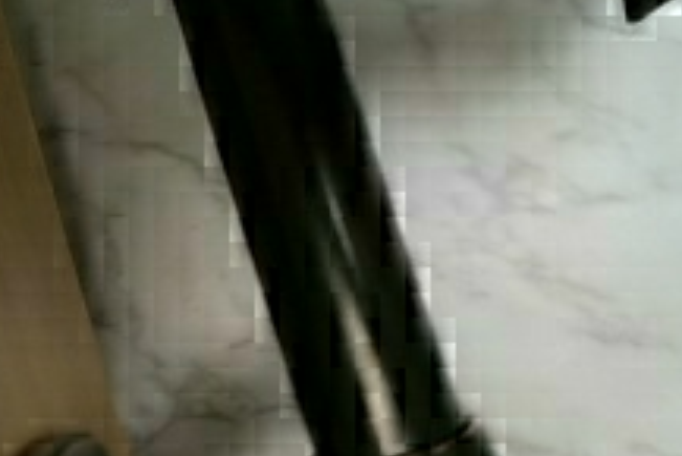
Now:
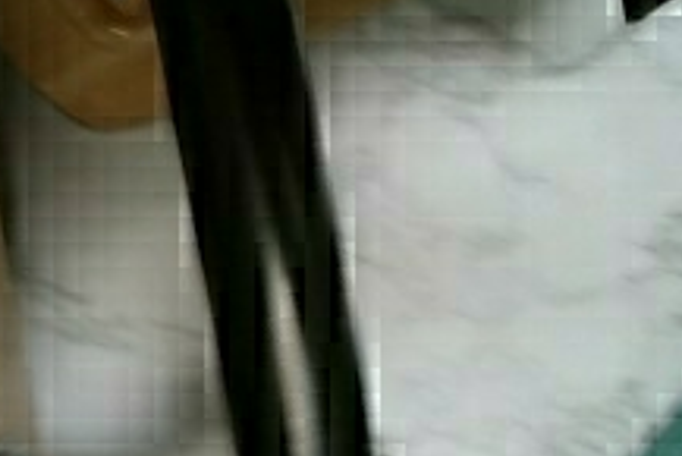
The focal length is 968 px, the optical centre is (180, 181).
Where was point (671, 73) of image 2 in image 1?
out of view
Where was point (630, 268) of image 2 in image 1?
out of view
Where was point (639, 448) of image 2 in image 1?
out of view
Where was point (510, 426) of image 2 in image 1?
out of view
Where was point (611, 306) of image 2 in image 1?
out of view
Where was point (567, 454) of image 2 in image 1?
out of view
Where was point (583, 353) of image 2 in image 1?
out of view
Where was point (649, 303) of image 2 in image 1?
out of view
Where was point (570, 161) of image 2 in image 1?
out of view
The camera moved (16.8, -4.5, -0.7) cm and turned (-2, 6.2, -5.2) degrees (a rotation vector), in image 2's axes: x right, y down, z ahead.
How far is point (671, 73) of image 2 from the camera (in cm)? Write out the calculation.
Same point in image 1: out of view, so can't triangulate
Depth by eye ~ 22.9 cm
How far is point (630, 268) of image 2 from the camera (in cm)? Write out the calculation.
Same point in image 1: out of view, so can't triangulate
Depth by eye ~ 22.9 cm
